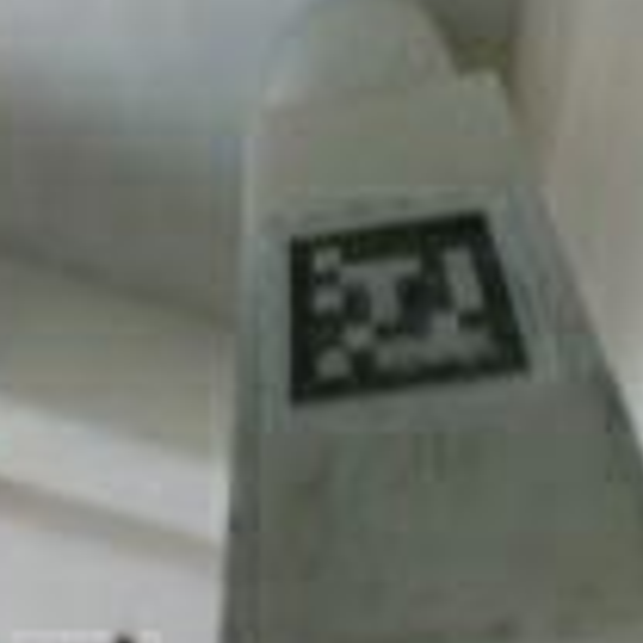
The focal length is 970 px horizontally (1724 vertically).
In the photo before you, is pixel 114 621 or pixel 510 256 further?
pixel 114 621

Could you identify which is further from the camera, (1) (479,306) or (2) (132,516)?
(2) (132,516)

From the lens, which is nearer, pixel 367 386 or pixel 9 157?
pixel 367 386

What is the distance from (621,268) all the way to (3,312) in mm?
86

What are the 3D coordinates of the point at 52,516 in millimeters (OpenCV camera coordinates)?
(-37, 15, 134)

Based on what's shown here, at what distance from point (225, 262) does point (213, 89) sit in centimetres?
1.6

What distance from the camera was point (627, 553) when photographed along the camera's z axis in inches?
2.56

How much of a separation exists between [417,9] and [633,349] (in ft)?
0.134

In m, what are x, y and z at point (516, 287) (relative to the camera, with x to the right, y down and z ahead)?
(0.017, -0.002, 0.088)

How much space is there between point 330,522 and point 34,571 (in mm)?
78

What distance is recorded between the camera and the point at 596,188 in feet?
0.409

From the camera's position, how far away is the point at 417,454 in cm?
7.4

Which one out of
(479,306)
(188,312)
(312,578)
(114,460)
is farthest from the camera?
(188,312)

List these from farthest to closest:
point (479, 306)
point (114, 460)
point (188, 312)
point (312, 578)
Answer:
point (188, 312), point (114, 460), point (479, 306), point (312, 578)

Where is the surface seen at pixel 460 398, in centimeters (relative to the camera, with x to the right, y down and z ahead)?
(1.1, 0.3, 7.8)

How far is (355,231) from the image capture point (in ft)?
0.319

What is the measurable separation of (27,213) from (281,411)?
3.24 inches

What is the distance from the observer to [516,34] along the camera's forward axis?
145 millimetres

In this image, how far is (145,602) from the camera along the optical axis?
0.138 metres

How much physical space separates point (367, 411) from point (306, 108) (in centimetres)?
4.4

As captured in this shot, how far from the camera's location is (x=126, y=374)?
13.9 centimetres

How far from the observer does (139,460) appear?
0.131 metres

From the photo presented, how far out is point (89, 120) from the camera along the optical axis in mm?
146
